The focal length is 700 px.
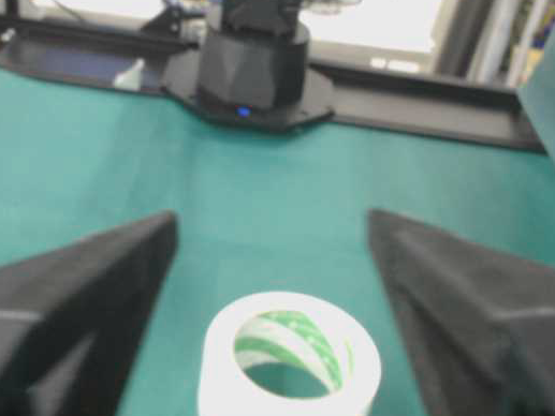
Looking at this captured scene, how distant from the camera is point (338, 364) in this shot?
0.434m

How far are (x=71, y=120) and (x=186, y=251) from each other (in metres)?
0.232

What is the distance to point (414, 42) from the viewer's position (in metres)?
1.217

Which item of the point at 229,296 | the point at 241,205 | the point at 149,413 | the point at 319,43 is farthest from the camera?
the point at 319,43

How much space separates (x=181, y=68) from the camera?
2.652ft

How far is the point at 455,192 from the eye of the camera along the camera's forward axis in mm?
703

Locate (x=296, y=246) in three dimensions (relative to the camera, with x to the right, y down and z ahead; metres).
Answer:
(0.016, 0.032, 0.585)

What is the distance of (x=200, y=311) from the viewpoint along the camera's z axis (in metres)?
0.502

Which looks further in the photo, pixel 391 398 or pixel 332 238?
pixel 332 238

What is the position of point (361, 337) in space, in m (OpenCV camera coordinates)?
(0.051, 0.079, 0.425)

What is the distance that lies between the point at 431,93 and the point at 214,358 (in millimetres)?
615

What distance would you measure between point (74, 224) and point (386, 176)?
314mm

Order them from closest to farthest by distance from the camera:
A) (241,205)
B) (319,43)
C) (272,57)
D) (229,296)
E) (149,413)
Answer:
1. (149,413)
2. (229,296)
3. (241,205)
4. (272,57)
5. (319,43)

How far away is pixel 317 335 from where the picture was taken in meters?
0.444

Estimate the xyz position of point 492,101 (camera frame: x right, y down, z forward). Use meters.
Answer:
(0.285, -0.142, 0.923)

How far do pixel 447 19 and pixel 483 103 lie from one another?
163.7 cm

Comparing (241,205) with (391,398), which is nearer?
(391,398)

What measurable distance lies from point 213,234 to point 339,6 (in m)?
0.847

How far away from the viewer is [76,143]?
2.189 feet

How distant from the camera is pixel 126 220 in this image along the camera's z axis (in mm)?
578

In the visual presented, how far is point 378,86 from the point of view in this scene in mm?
903

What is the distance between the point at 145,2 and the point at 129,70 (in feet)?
1.353

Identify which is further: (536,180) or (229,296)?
(536,180)
